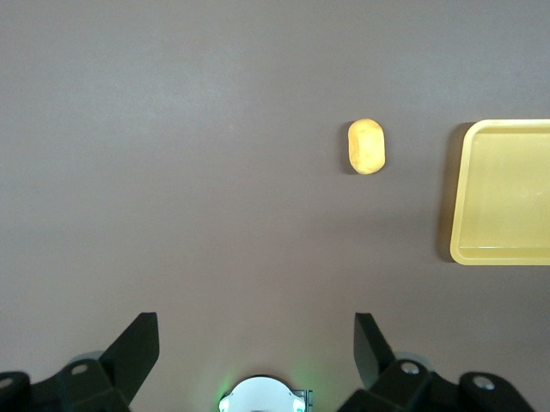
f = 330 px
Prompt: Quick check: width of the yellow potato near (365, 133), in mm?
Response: roughly 55 millimeters

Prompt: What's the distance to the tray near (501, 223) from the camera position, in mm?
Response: roughly 604 millimeters

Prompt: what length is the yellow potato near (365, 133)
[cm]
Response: roughly 8.9 centimeters

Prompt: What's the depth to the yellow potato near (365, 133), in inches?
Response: roughly 20.9 inches

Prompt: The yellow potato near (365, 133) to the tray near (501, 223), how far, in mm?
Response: roughly 316 millimeters

